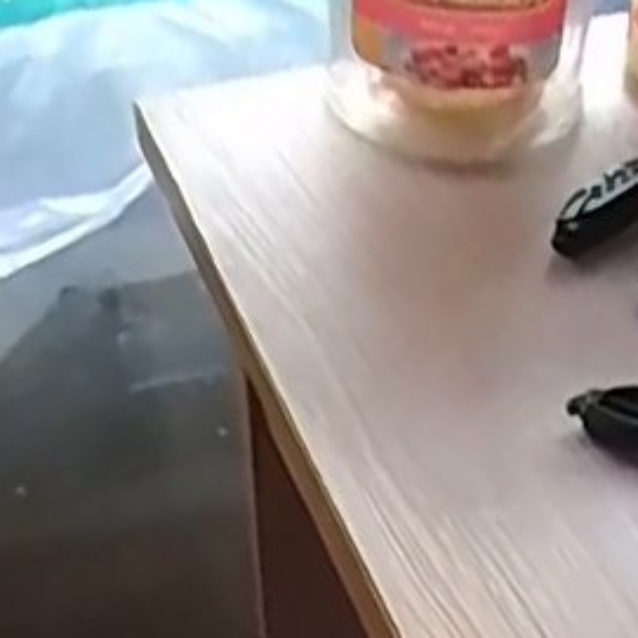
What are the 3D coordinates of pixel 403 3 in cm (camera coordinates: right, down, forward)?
(3.6, -13.2, 57.6)

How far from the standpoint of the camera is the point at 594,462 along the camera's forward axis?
47.3cm

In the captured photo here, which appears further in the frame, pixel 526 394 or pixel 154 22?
pixel 154 22

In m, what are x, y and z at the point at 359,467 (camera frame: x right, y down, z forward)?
(0.014, 0.052, 0.474)

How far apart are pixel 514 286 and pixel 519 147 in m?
0.085

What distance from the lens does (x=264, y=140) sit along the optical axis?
0.631 m

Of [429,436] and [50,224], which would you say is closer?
[429,436]

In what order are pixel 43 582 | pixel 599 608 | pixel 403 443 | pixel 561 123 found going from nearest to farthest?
pixel 599 608 < pixel 403 443 < pixel 561 123 < pixel 43 582

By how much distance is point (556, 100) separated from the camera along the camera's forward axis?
0.620 meters

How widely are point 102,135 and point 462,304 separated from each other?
0.608m

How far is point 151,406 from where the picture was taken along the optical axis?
4.175 ft

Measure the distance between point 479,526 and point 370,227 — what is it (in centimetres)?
17.7

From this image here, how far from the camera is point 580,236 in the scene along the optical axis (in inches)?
21.93

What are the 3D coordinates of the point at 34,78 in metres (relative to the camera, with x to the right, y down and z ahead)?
(-0.223, -0.189, 1.134)

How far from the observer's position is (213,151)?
2.041ft

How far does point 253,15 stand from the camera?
1227mm

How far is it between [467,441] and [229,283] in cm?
12.5

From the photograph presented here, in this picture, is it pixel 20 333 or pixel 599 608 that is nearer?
pixel 599 608

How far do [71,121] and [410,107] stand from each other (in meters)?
0.573

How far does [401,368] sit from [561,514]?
0.097 m

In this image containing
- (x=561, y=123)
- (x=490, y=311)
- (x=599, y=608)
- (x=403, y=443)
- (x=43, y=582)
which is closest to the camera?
(x=599, y=608)

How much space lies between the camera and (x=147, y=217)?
1.129 m

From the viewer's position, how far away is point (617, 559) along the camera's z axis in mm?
436
